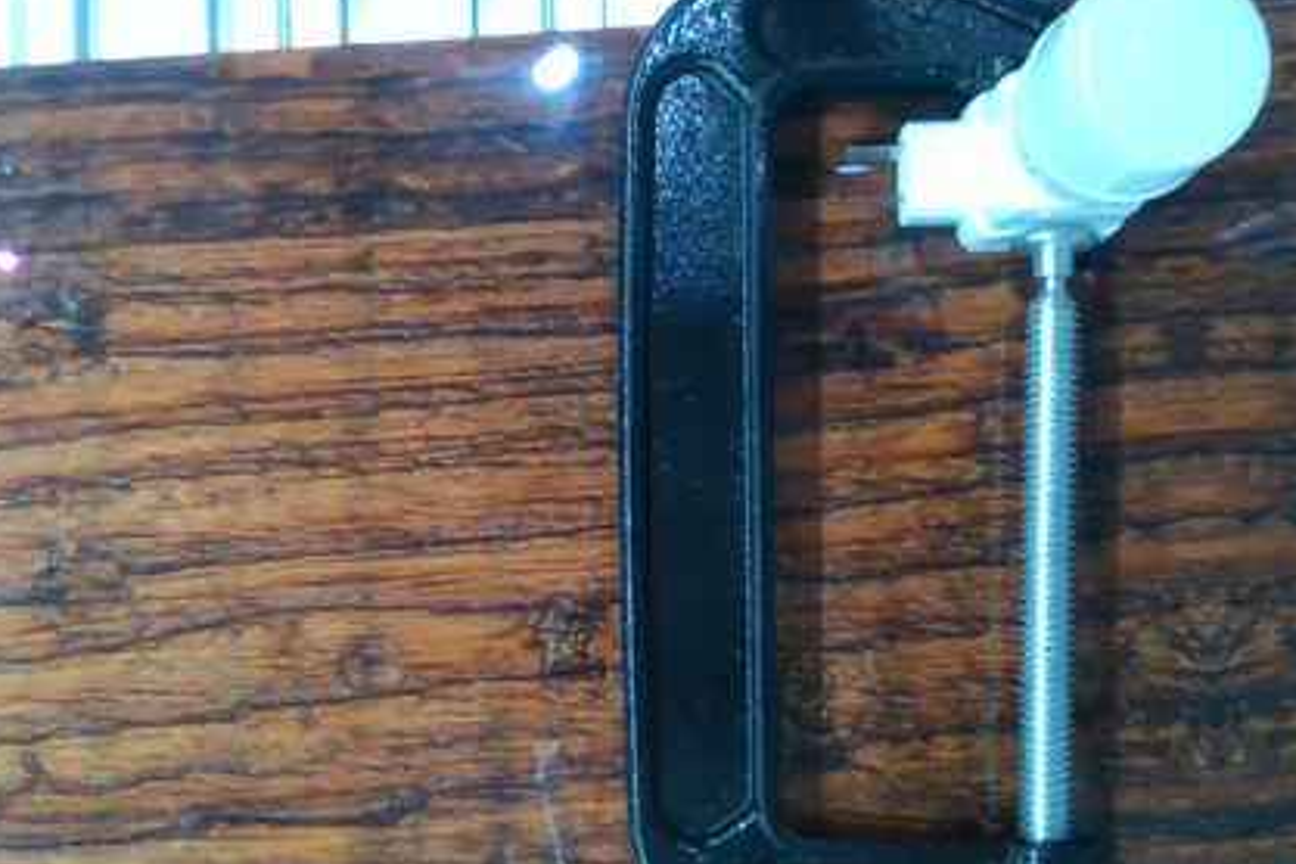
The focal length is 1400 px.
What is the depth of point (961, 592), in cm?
42.4
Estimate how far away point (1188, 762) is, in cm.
42.5
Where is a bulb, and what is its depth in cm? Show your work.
Position in the image: (1142, 85)
Endpoints: (1014, 90), (1266, 90)
Size in the image = 1266 - 1014 = 252 px
Physical size ≈ 5.7 cm
Depth = focal length * physical size / size in the image = 1400 * 5.7 / 252 = 31.7 cm
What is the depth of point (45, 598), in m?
0.417
